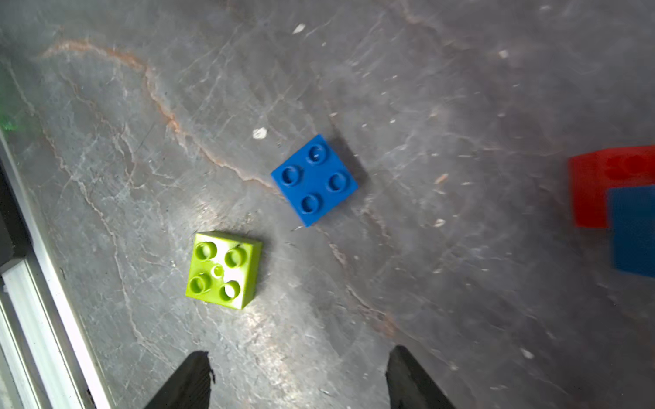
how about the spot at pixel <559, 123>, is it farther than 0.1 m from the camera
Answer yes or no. Yes
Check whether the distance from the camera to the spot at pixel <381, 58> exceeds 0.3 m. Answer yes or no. No
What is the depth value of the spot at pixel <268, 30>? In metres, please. 0.169 m
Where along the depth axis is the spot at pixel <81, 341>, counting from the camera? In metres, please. 0.167 m
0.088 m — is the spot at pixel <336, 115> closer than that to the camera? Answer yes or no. No
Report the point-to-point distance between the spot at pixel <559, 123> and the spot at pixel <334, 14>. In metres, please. 0.127 m
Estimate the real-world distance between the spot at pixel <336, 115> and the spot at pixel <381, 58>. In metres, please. 0.037 m
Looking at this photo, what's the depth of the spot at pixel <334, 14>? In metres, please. 0.167 m
